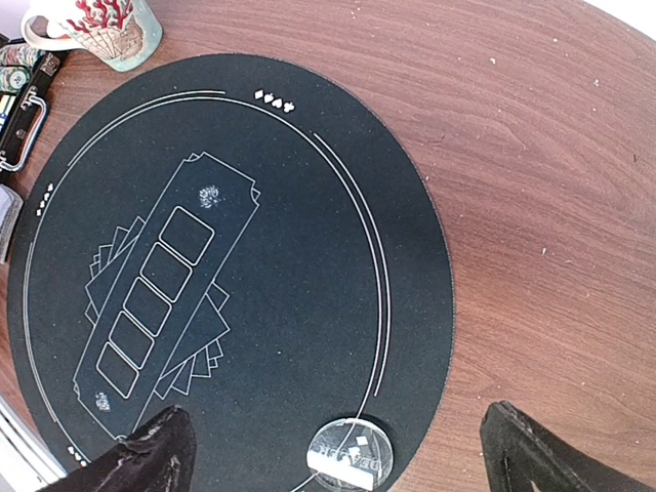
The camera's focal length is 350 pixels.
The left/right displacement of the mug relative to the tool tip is 213 mm left.
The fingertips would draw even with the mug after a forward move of 255 mm.
